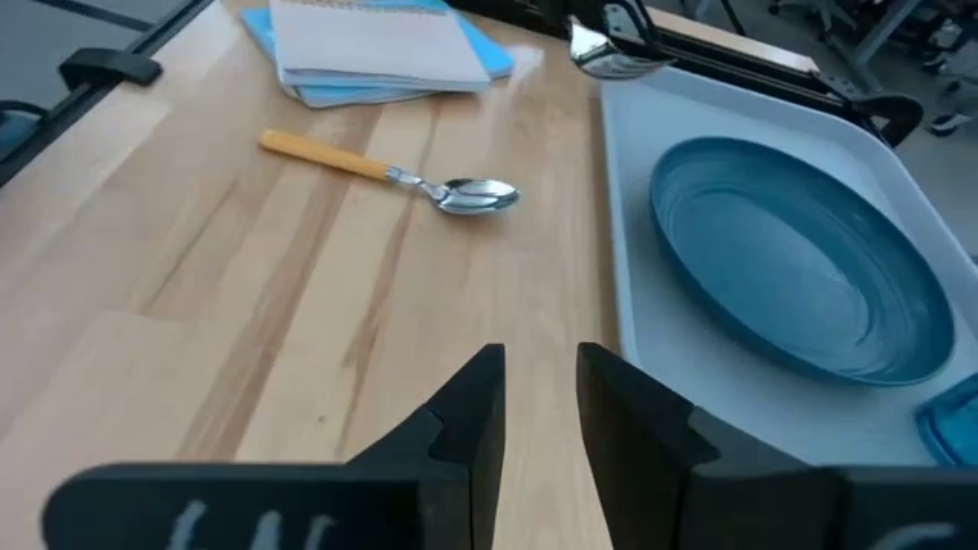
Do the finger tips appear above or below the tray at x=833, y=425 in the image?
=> In the image, the finger tips are above the tray at x=833, y=425.
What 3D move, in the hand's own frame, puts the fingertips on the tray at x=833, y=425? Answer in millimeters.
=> Looks like 209 millimetres right, 142 millimetres down and 167 millimetres forward.
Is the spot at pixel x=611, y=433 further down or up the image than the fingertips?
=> The spot at pixel x=611, y=433 is further down in the image.
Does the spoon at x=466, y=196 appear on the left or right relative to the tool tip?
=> left
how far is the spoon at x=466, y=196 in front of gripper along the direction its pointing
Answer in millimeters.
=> 248 millimetres forward.
